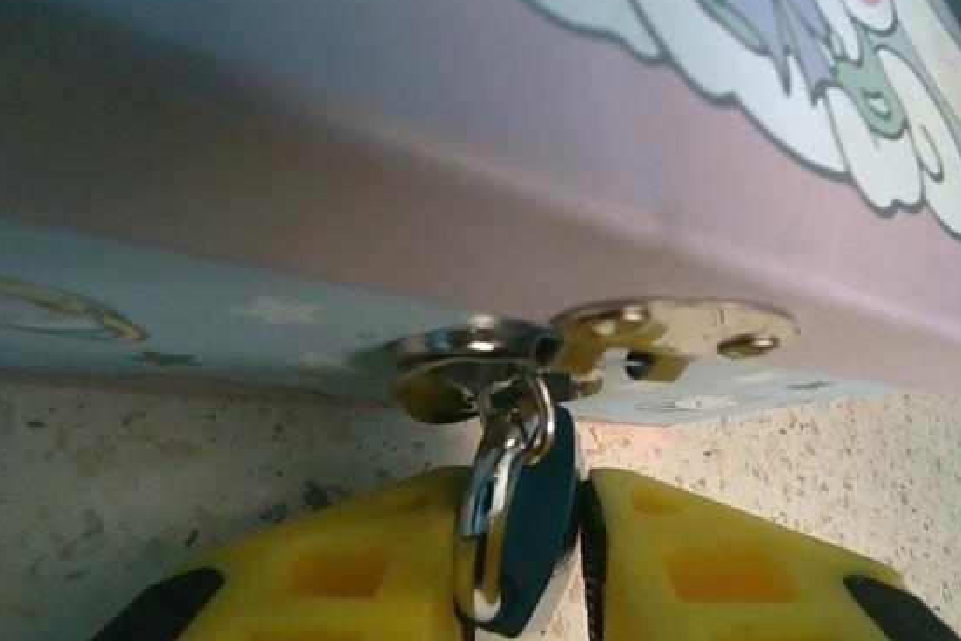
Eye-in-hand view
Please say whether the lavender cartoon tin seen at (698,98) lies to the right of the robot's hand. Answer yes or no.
Yes.
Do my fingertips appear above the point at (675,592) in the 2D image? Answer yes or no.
Yes.
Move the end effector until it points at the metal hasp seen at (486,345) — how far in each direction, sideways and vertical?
0.4 centimeters to the left; 4.1 centimeters up.
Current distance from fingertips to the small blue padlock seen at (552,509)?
2.2 centimeters.
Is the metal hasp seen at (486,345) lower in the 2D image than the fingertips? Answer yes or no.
No.
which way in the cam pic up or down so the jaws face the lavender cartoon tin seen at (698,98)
Up.
